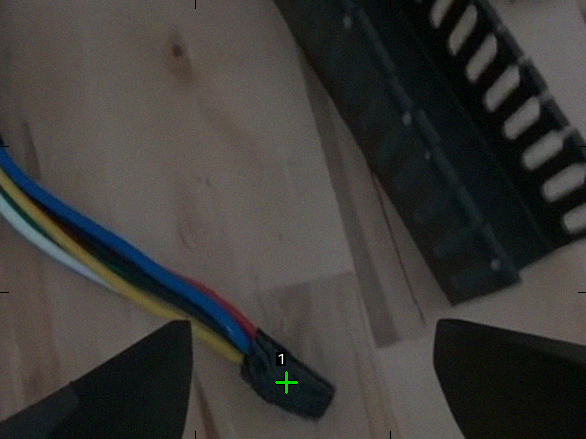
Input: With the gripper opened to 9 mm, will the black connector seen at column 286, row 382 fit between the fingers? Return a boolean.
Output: False
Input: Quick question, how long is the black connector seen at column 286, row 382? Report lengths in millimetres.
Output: Around 36 mm
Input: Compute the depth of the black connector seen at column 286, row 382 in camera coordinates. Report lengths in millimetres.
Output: Around 185 mm
